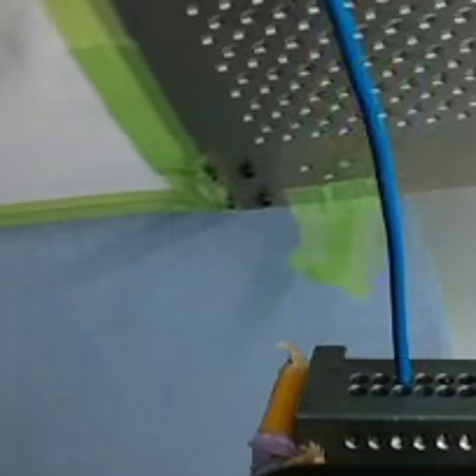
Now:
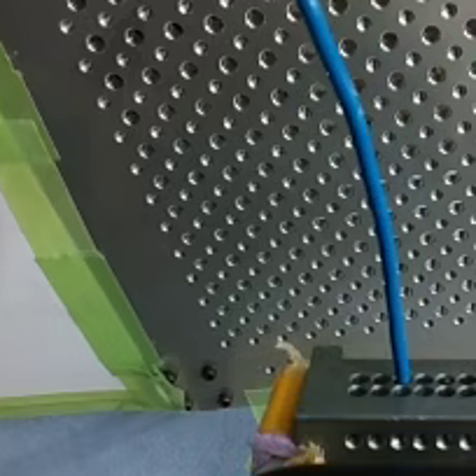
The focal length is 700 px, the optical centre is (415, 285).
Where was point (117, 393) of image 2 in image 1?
[163, 192]
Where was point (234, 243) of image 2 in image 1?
[262, 27]
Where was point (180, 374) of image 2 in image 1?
[221, 172]
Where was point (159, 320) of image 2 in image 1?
[196, 115]
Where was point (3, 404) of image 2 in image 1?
[57, 206]
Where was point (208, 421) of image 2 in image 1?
[252, 222]
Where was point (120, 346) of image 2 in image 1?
[160, 143]
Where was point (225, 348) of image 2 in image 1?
[261, 145]
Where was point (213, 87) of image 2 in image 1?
out of view
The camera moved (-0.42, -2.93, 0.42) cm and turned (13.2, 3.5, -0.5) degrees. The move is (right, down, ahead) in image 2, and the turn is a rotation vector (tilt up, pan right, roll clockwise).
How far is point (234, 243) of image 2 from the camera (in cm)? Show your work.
Same point in image 1: (262, 27)
Lens distortion: small
With the camera's turn undone = (262, 27) rotated by (-13.2, -3.5, 0.5) degrees = (228, 195)
Disparity in y = 195 - 243 = -48 px
Pixels from centre = 195 - 285 = -90 px
Depth = (focal length × move down - pixels from centre × move ahead) / disparity = (700 × (-2.93) - (-90) × 0.42) / (-48) = (-2051 - (-37.8)) / (-48) = -2013.2 / (-48) = 41.9 cm
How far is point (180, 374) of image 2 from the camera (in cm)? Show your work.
Same point in image 1: (221, 172)
Lens distortion: small
With the camera's turn undone = (221, 172) rotated by (-13.2, -3.5, 0.5) degrees = (177, 332)
Disparity in y = 332 - 374 = -42 px
Pixels from centre = 332 - 285 = 47 px
Depth = (focal length × move down - pixels from centre × move ahead) / disparity = (700 × (-2.93) - 47 × 0.42) / (-42) = (-2051 - 19.74) / (-42) = -2070.74 / (-42) = 49.3 cm
